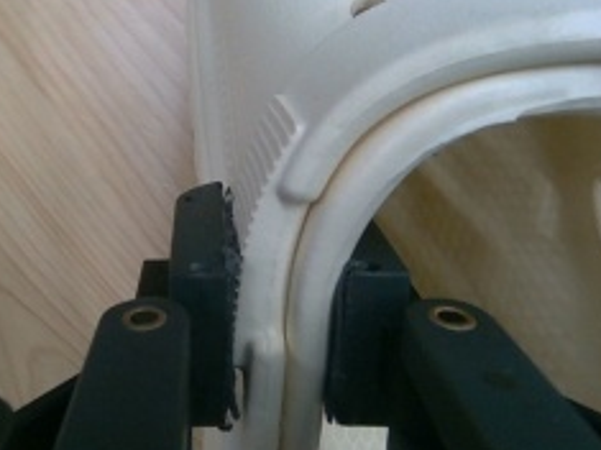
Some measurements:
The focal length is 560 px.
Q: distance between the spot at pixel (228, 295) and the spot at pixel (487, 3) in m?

0.053

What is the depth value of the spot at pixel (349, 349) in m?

0.082

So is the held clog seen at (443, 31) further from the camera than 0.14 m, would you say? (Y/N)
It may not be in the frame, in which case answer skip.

N.

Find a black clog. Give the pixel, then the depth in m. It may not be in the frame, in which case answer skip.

skip

